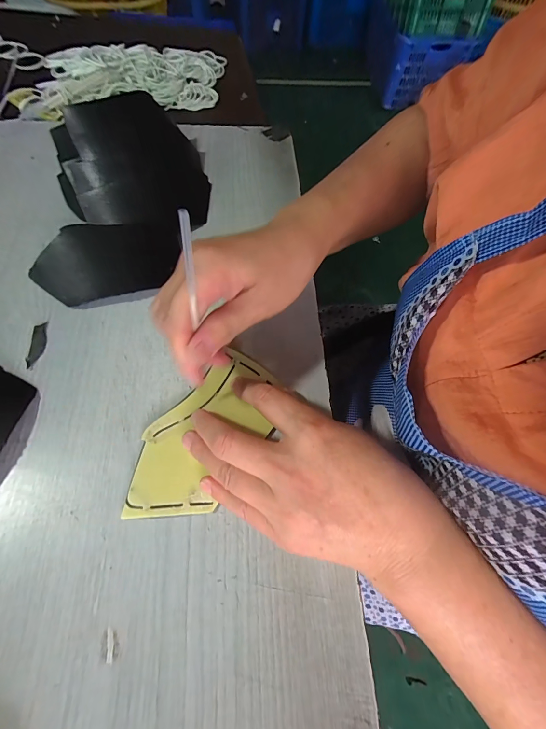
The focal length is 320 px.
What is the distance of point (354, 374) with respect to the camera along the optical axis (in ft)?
1.341

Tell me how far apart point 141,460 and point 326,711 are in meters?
0.185

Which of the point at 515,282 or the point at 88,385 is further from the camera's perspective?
the point at 88,385

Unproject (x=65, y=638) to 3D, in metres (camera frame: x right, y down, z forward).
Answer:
(-0.122, 0.161, 0.188)

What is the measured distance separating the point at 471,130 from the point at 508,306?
0.461 feet

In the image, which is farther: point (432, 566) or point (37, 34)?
point (37, 34)

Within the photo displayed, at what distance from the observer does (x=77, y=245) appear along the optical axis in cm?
28.3

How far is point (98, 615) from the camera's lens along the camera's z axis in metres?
0.194

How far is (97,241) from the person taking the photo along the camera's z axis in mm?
284

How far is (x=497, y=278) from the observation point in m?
0.192

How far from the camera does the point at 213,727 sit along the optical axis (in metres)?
0.177

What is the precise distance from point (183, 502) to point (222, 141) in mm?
405

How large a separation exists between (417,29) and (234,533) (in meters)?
2.274

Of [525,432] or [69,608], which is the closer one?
[525,432]

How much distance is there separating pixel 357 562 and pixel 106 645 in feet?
0.511

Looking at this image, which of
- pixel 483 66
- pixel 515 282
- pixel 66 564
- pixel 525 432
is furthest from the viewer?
pixel 483 66

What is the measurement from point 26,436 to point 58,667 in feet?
0.471

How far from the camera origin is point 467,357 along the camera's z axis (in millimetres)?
188

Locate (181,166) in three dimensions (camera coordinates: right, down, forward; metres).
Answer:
(-0.097, -0.210, 0.339)

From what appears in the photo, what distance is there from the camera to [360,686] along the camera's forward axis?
185 millimetres

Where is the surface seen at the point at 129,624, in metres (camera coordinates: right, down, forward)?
(-0.087, 0.158, 0.194)

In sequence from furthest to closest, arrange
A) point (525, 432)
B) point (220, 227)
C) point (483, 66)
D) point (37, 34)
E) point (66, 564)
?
point (37, 34)
point (220, 227)
point (483, 66)
point (66, 564)
point (525, 432)

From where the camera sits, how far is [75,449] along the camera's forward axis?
0.768 ft
